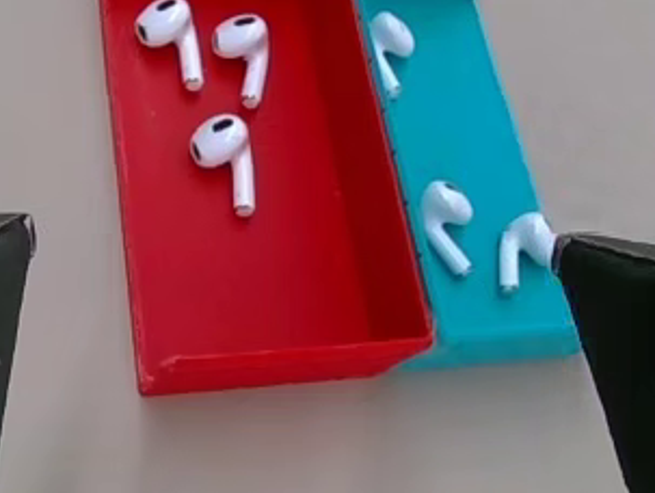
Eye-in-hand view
Please tell me the depth of the spot at (128, 388) as seen from the camera. Report lengths in cm. Answer: roughly 23 centimetres
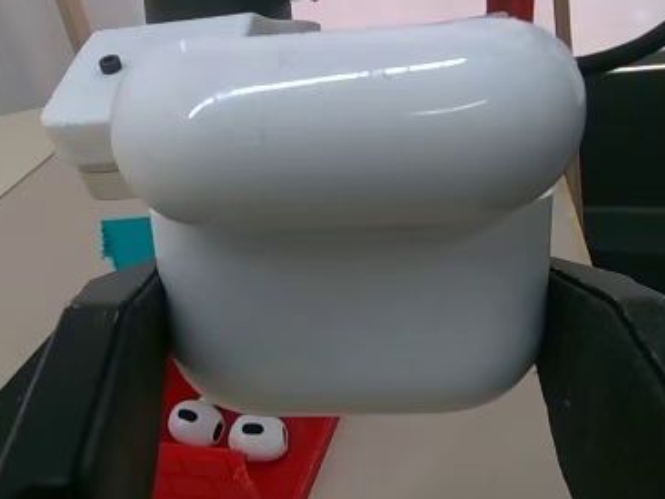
Please tell me the depth of the spot at (104, 77) as seen from the camera. Report lengths in cm. Answer: roughly 17 centimetres
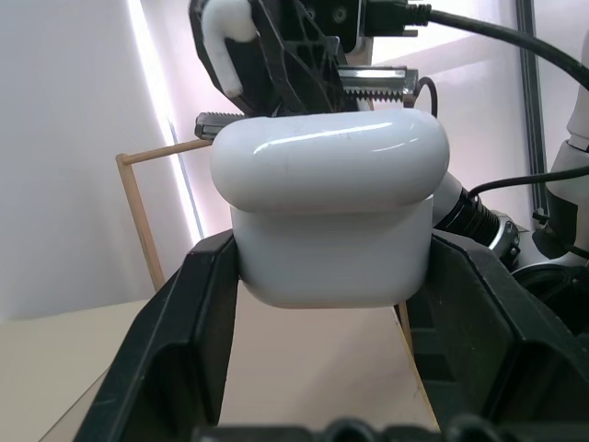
Please tell me the depth of the spot at (282, 159) as seen from the camera. Report lengths in cm. Answer: roughly 7 centimetres
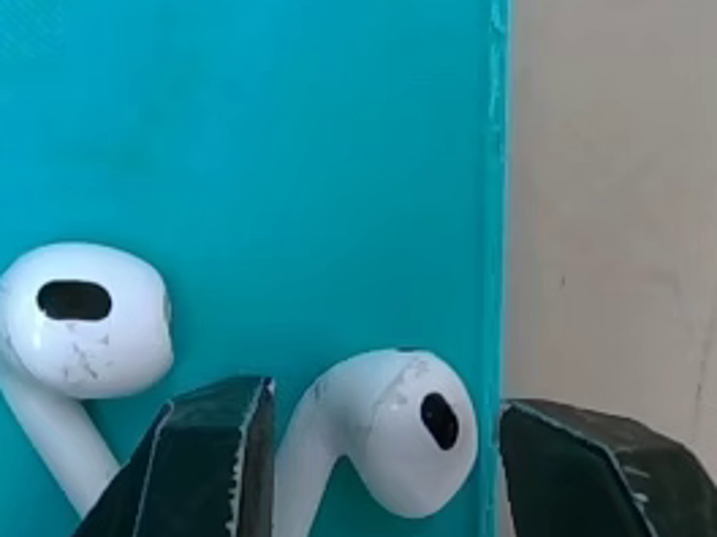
Please tell me the depth of the spot at (607, 74) as seen from the camera. Report lengths in cm. Answer: roughly 12 centimetres
